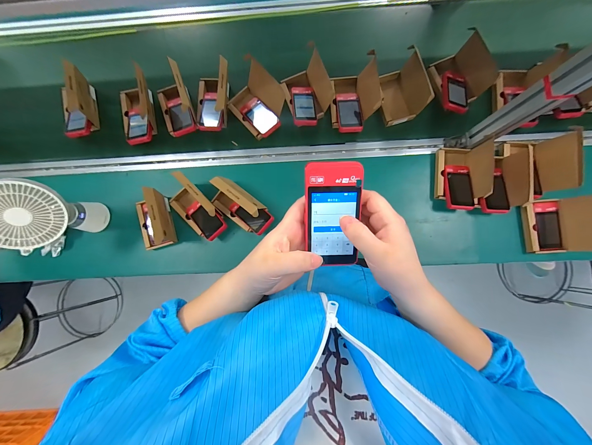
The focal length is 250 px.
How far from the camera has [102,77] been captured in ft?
2.60

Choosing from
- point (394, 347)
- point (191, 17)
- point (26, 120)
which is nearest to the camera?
point (394, 347)

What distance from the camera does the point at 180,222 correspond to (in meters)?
0.71

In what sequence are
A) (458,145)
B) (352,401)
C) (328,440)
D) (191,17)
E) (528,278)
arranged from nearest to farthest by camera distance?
1. (328,440)
2. (352,401)
3. (458,145)
4. (191,17)
5. (528,278)

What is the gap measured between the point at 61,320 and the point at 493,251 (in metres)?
2.03

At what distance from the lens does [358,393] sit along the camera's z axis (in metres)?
0.23

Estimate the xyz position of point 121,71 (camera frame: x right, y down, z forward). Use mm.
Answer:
(-550, -476, 797)

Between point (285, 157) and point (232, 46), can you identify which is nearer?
point (285, 157)

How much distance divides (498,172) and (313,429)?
2.644 feet

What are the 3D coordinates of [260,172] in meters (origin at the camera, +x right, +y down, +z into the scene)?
(-0.103, -0.144, 0.732)

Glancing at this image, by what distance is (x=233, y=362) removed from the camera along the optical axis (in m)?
0.27

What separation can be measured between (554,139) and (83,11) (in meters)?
1.30

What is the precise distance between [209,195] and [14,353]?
1255 millimetres

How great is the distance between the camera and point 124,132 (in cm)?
71.8

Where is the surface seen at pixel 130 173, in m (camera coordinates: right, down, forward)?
(-0.484, -0.142, 0.738)

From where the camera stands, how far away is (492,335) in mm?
337

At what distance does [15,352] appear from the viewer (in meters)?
1.12

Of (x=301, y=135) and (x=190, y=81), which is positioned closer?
(x=301, y=135)

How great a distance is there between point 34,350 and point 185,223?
1395 mm

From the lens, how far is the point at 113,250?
2.400ft

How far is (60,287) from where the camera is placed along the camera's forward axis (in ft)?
4.93

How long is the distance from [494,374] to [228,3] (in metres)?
1.13

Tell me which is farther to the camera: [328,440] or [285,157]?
[285,157]
